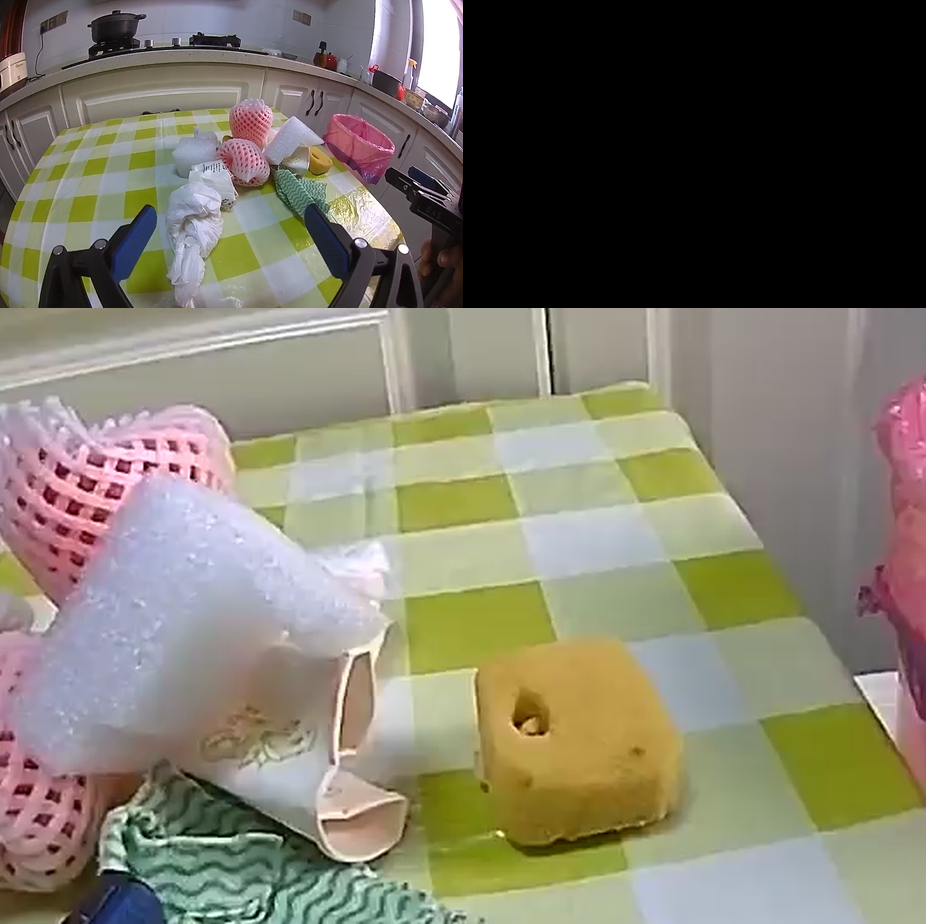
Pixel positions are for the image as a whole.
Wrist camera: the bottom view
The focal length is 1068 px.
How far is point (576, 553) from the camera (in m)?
0.46
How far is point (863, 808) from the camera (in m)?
0.31
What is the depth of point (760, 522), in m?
0.72
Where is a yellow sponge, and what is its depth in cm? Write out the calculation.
Location: (578, 740)
Edge pixels: (479, 760), (673, 721)
Size in pixels = sqrt((673 - 479)^2 + (760 - 721)^2) = 198 px
True size ≈ 5.6 cm
Distance = focal length * true size / size in pixels = 1068 * 5.6 / 198 = 30.2 cm
